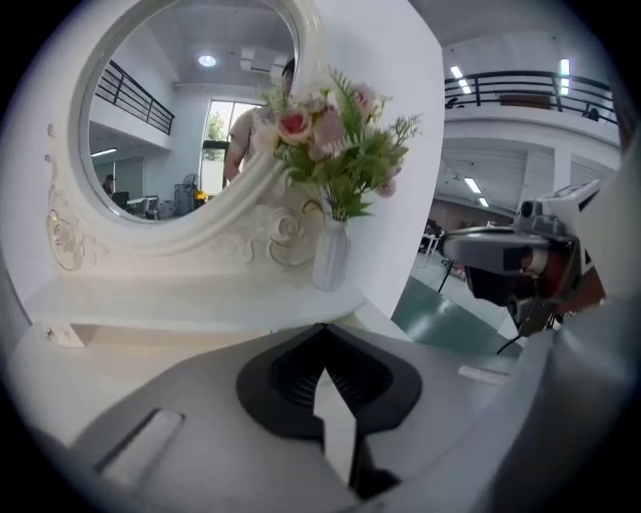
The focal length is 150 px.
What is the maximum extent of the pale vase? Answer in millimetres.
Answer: 123 mm.
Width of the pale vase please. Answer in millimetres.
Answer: 53 mm.
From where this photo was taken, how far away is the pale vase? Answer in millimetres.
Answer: 244 mm.
